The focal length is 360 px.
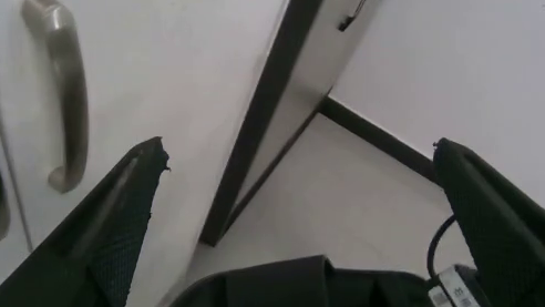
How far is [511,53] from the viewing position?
4.064ft

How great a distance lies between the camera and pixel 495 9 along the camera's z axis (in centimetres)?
118.4

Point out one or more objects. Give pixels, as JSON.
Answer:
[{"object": "door handles", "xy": [74, 103]}]

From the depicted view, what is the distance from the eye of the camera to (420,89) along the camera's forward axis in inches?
55.53

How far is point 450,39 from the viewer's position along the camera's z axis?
127.8 cm

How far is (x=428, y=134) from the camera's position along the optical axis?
1.547 metres
